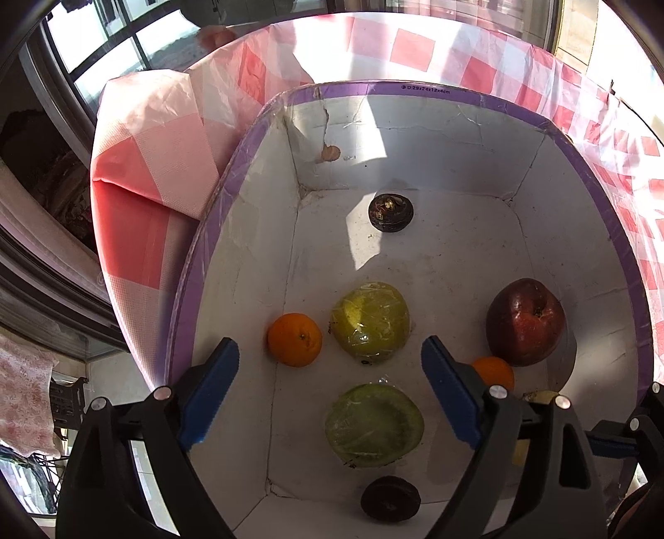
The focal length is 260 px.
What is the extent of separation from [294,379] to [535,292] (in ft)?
0.61

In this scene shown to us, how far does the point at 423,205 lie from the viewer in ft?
0.76

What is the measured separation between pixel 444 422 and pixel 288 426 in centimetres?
11.6

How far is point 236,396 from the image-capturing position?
125mm

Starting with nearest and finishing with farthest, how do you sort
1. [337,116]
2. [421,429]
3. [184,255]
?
[184,255] → [421,429] → [337,116]

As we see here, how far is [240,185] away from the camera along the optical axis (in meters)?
0.13

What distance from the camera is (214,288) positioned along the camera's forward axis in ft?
0.38

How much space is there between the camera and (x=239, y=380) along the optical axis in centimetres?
13.1

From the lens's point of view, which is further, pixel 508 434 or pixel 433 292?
pixel 433 292

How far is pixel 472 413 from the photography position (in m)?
0.06

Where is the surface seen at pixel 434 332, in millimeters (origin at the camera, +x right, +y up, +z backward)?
(80, -46, -184)

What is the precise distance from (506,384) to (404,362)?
7.9cm

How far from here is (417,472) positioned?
0.14 meters

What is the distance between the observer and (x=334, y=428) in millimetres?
136

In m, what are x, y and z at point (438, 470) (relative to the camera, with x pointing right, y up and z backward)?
(0.080, -0.147, -0.135)

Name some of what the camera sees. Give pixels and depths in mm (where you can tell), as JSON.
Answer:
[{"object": "red-and-white checked tablecloth", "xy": [490, 74]}, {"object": "wrinkled red apple", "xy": [525, 322], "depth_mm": 130}, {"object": "white cardboard box", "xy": [415, 140], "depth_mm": 194}]

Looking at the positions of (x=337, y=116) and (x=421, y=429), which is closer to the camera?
(x=421, y=429)

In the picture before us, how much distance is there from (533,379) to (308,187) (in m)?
0.28
